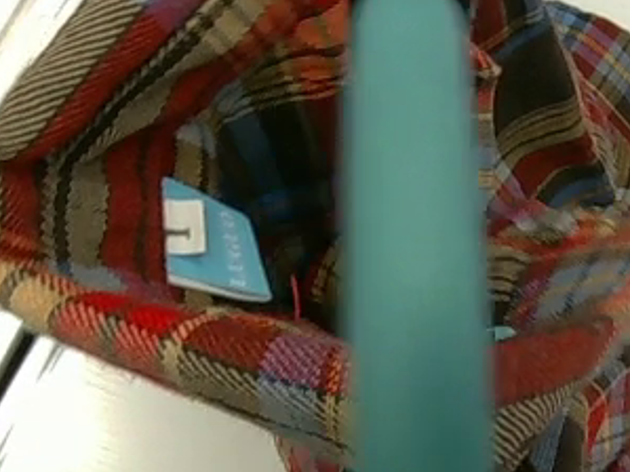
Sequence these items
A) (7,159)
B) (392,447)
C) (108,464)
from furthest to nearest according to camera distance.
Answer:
1. (108,464)
2. (7,159)
3. (392,447)

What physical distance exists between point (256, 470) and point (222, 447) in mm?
23

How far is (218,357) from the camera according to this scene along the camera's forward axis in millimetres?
107

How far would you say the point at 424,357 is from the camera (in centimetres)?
7.0

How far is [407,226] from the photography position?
0.242ft

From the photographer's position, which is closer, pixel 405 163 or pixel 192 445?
pixel 405 163

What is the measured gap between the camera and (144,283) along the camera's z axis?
0.143 meters

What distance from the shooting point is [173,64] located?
13.9 centimetres

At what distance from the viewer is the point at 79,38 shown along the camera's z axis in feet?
0.423

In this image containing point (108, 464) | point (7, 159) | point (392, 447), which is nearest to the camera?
point (392, 447)

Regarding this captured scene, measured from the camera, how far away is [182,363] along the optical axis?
10.9 cm

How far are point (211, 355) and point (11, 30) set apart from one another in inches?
16.02

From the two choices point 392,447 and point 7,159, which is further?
point 7,159

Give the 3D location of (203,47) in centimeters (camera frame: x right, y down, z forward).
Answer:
(-1.7, -3.0, 14.3)

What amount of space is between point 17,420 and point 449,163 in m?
0.412

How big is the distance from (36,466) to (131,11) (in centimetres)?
36.3

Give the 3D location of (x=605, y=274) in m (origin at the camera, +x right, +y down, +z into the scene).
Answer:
(0.059, 0.008, 0.162)

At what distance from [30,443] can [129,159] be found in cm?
33.6

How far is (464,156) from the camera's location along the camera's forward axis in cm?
7.7

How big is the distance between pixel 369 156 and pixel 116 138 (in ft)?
0.240

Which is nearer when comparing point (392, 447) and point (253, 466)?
point (392, 447)

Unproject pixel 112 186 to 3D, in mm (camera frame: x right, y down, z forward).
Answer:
(-32, -8, 144)

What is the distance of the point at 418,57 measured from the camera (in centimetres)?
8.2
